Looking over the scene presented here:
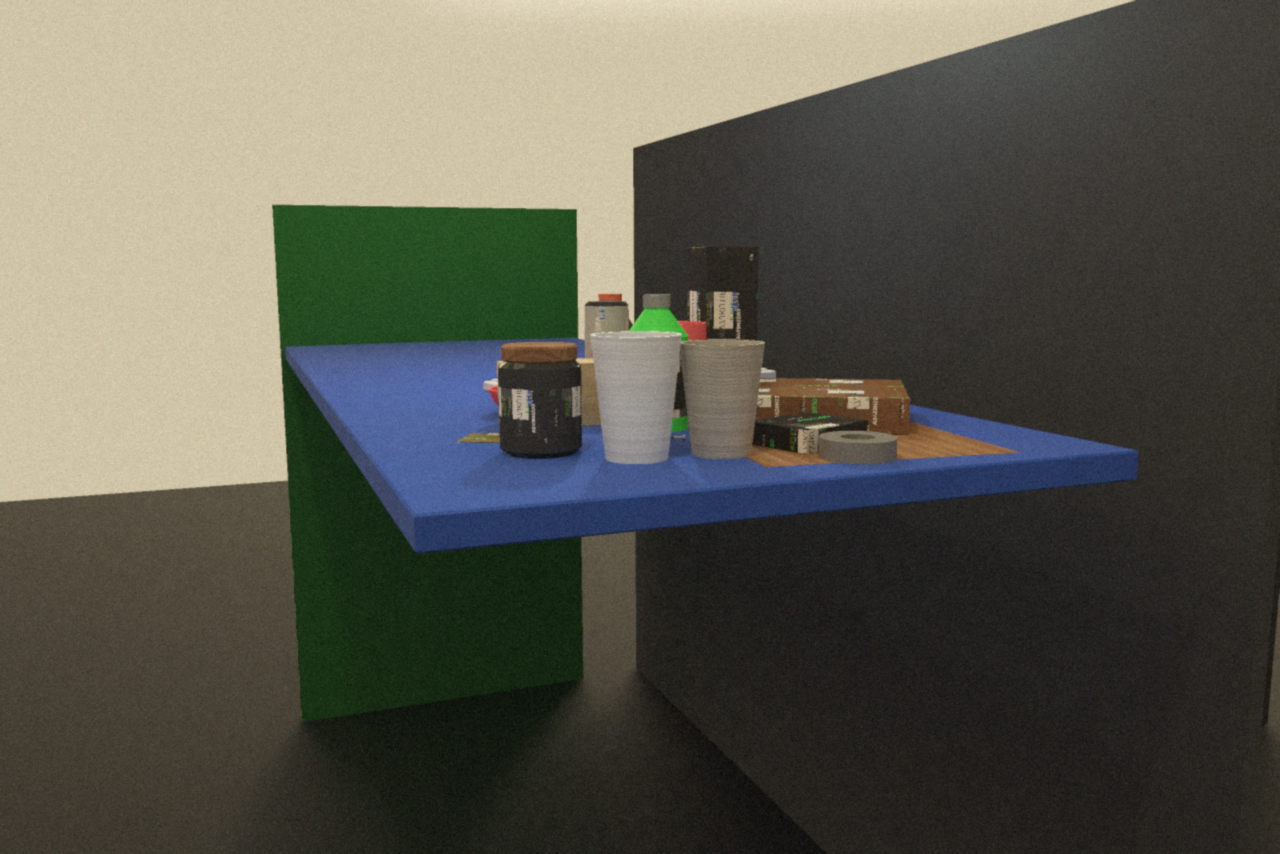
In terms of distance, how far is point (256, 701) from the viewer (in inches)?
103.11

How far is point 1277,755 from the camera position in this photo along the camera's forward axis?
230.3 centimetres

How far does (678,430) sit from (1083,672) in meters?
0.621

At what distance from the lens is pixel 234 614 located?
10.752ft

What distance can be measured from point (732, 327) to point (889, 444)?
0.409m

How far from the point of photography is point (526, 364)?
0.957m

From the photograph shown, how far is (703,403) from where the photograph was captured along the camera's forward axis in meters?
0.956

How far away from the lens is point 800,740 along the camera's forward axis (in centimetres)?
199.8

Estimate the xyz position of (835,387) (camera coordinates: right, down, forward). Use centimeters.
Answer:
(22.0, -4.4, 118.5)

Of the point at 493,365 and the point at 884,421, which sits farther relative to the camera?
the point at 493,365

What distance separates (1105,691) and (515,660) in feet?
5.496

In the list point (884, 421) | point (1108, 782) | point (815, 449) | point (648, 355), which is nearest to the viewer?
point (648, 355)

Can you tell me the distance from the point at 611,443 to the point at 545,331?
1.666 meters

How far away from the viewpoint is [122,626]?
317.3cm

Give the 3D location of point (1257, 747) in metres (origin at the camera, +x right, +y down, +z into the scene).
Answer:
(0.649, 0.337, 1.106)

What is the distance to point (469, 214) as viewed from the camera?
8.123 feet
